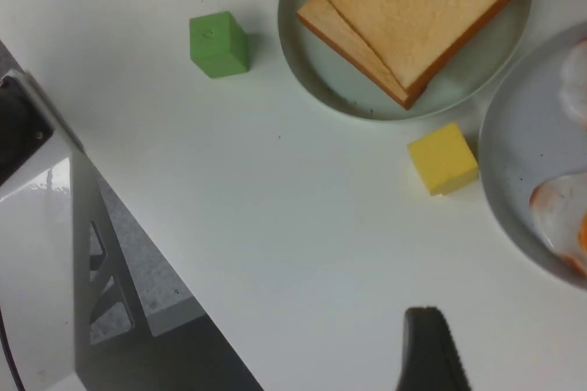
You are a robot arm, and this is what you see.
- If the camera turned toward the yellow cube at x=443, y=158 and badly overshot, from which edge of the view would the yellow cube at x=443, y=158 leave, right or left?
- Left
- If the yellow cube at x=443, y=158 is tapped gently on its right side as the camera sees it, so it shifts a bit, are the green cube at x=220, y=56 and the yellow cube at x=443, y=158 further apart or closer together afterwards?
- Closer together
- Which side, left or right, should the arm veer to avoid clipping the grey-blue plate at x=537, y=147?
- Left
